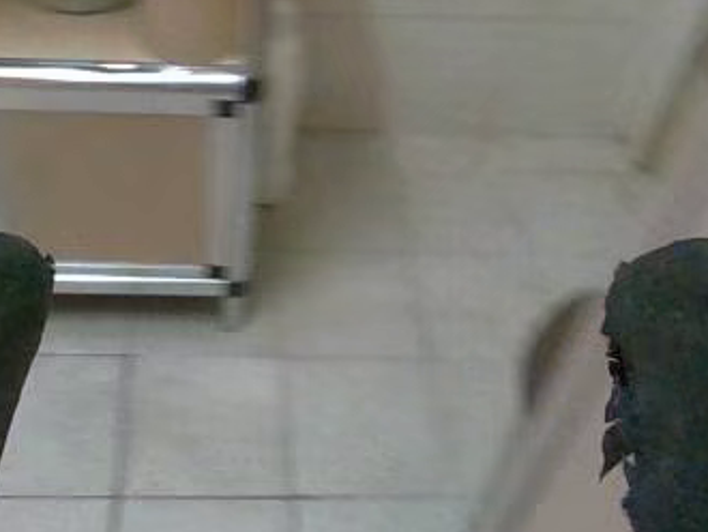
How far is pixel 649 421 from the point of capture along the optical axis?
9.2 centimetres

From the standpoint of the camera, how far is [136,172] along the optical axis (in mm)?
898

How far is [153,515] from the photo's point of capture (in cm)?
91.4

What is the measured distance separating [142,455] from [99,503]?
0.069 meters

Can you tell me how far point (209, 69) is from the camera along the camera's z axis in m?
0.833

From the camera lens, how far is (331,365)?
106.8 centimetres

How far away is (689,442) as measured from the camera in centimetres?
8.6

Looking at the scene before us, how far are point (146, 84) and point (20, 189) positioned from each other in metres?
0.197

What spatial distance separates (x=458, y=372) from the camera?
1.083 metres

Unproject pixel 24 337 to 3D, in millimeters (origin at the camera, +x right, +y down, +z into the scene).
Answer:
(-36, 8, 92)

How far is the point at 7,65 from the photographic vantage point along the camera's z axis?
31.39 inches

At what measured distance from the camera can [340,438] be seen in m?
1.003

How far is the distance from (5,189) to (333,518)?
49.5cm

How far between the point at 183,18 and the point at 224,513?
516 mm

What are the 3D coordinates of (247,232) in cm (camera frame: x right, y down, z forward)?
(-12.3, -3.9, 97.8)

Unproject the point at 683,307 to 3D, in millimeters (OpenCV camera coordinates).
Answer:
(32, 4, 88)

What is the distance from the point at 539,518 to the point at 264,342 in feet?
2.075
